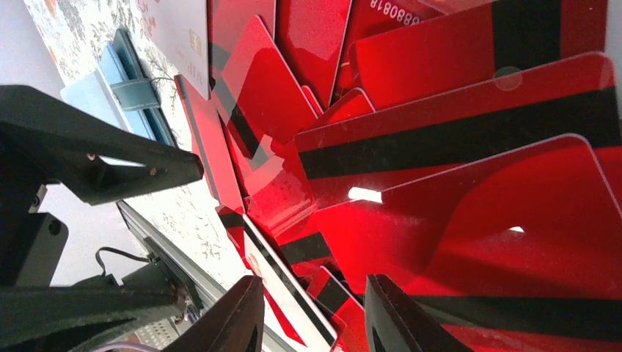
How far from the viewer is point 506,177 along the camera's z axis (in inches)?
2.81

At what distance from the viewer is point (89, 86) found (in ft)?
0.974

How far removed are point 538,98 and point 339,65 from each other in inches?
2.05

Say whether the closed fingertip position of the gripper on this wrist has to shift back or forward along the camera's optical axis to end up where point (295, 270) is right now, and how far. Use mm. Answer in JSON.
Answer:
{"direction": "forward", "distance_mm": 58}

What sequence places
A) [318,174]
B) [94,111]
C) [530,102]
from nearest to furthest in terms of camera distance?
1. [530,102]
2. [318,174]
3. [94,111]

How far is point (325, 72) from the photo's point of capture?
0.326 ft

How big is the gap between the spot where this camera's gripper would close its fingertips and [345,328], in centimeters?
5.8

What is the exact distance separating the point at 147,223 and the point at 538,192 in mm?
599

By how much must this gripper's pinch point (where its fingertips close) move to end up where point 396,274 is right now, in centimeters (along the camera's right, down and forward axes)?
(2.7, -0.2, 1.1)

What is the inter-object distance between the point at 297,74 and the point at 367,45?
31 mm

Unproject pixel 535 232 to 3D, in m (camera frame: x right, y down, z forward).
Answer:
(0.051, 0.012, 0.072)

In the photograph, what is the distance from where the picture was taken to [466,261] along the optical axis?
0.284ft

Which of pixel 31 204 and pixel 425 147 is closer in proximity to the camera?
pixel 425 147

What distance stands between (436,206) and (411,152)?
16mm

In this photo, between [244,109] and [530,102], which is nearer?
[530,102]

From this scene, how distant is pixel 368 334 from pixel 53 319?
97mm

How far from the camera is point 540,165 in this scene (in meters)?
0.066

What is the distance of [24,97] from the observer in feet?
0.405

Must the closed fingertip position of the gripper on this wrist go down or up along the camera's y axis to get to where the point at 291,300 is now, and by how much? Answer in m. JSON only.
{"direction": "down", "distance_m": 0.035}

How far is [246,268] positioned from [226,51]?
164mm

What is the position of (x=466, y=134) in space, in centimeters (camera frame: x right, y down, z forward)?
(3.6, -1.0, 7.4)

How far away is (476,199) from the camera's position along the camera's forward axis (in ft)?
0.256

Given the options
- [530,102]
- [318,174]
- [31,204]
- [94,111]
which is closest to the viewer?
[530,102]

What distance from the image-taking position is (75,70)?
0.444m

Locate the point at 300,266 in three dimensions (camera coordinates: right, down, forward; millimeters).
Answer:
(-6, 41, 148)

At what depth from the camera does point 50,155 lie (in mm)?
135

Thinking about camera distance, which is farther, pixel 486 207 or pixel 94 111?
pixel 94 111
